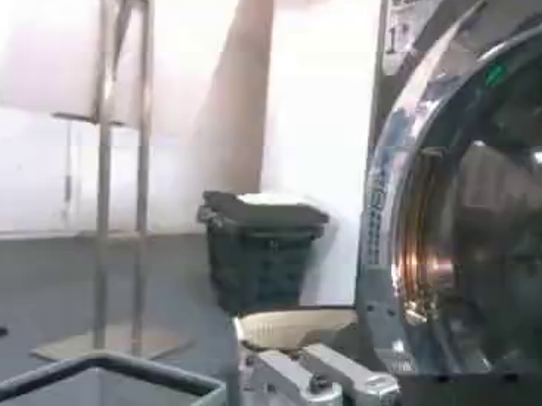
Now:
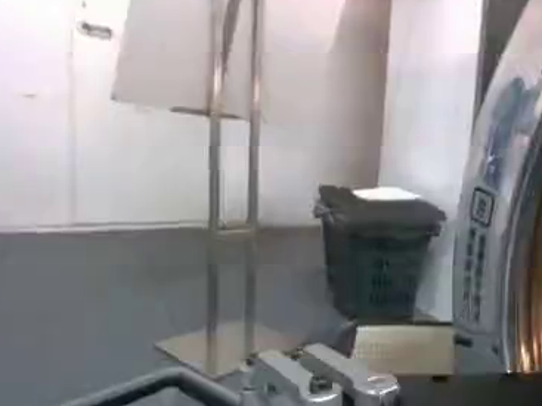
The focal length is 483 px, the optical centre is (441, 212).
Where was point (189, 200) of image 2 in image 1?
[37, 207]
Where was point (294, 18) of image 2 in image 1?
[182, 33]
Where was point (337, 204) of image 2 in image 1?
[224, 208]
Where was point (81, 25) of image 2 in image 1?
out of view
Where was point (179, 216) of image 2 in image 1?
[23, 225]
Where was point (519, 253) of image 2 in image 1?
[398, 223]
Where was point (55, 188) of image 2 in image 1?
out of view
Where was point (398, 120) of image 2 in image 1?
[279, 129]
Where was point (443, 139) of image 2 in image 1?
[324, 148]
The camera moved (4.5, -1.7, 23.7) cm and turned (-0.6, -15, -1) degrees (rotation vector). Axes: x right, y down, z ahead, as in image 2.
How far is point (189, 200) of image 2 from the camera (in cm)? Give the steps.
In image 1: (37, 207)
Lens distortion: too large to triangulate
Depth by eye: about 305.2 cm
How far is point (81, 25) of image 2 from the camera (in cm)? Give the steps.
In image 1: out of view, so can't triangulate
Depth by eye: about 257.9 cm
